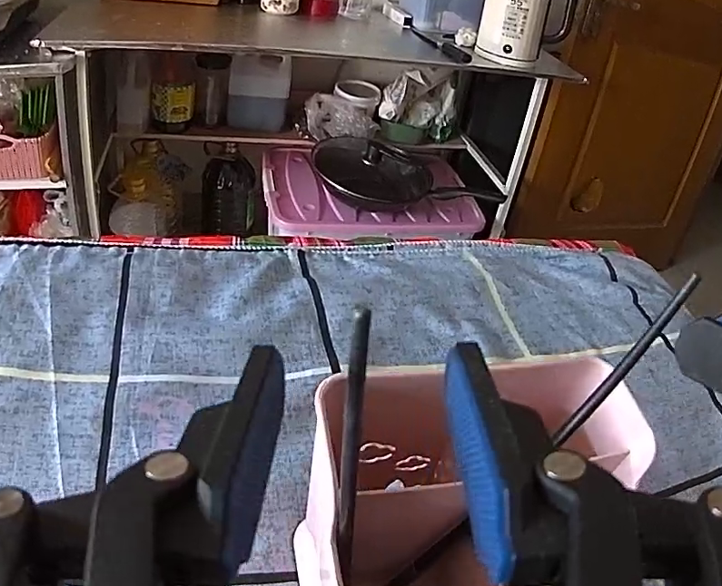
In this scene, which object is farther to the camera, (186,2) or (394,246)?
(186,2)

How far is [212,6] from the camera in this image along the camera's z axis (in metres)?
1.205

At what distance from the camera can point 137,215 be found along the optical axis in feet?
4.411

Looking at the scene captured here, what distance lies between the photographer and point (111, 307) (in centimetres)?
42.0

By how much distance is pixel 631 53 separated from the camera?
1.273 m

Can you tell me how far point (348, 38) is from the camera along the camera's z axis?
3.672 ft

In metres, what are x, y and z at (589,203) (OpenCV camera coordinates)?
(0.702, -0.259, 1.596)

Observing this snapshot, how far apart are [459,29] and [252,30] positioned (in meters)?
0.481

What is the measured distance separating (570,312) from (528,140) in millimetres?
858

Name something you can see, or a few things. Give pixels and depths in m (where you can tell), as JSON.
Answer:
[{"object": "loose black stick", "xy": [352, 408]}, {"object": "pink box", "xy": [605, 445], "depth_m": 0.255}]

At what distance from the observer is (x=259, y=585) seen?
0.915 feet

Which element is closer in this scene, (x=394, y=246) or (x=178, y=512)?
(x=178, y=512)

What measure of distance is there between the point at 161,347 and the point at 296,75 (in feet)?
3.959

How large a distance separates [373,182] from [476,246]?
0.761m

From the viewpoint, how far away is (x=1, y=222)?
1.258 meters

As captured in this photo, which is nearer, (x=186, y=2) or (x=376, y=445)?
(x=376, y=445)

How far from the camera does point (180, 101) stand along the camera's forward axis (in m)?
1.302

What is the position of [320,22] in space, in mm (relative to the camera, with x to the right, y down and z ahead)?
(-98, -634, 1203)
